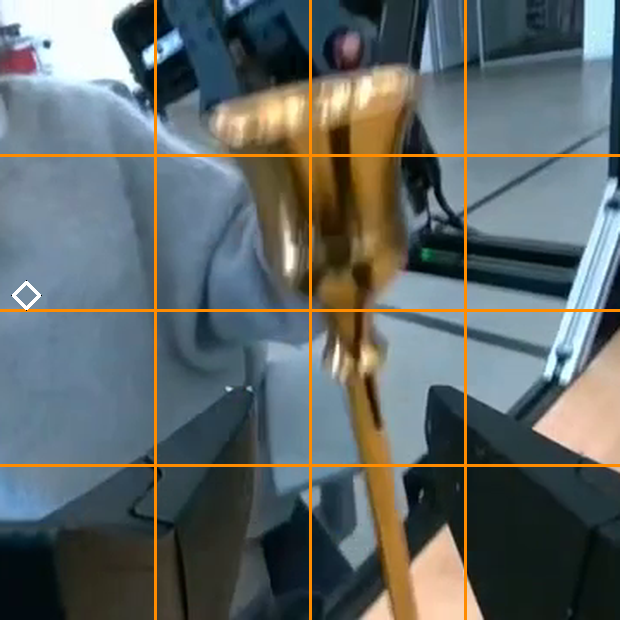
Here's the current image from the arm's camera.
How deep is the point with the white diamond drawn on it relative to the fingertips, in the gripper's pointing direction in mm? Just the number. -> 268
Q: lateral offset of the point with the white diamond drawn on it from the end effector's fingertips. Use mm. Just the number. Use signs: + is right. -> -195
